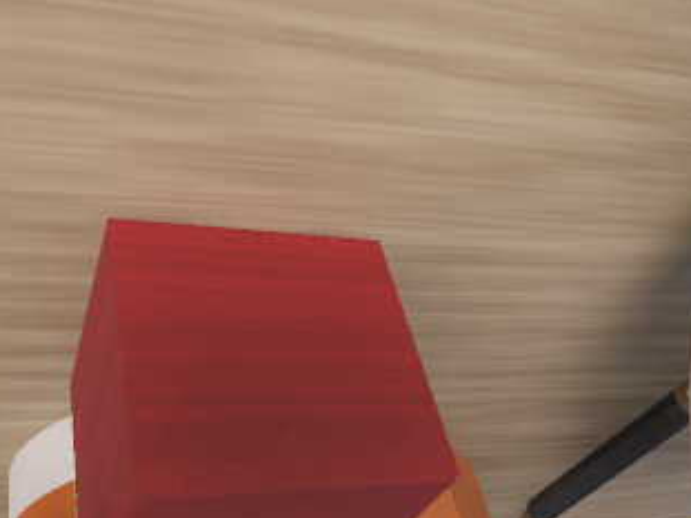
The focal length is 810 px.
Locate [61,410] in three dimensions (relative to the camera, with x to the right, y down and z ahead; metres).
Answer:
(-0.060, 0.032, 0.167)

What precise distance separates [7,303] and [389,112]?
0.072 metres

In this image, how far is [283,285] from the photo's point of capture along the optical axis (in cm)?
13.1

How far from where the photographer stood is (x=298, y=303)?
130 mm

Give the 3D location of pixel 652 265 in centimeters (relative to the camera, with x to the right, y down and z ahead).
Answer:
(6.7, 0.2, 17.9)

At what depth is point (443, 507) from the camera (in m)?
0.201

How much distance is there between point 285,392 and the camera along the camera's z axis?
4.62 inches

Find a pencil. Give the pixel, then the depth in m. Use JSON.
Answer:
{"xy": [609, 459], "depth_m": 0.250}

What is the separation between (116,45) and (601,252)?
0.354ft

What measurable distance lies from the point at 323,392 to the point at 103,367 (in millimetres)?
35

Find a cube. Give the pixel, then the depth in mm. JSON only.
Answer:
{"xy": [243, 419], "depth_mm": 112}

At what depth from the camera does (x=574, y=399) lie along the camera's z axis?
0.737 ft

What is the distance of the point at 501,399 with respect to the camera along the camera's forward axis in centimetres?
21.3

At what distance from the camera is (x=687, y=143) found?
0.149m

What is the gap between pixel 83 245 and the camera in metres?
0.131
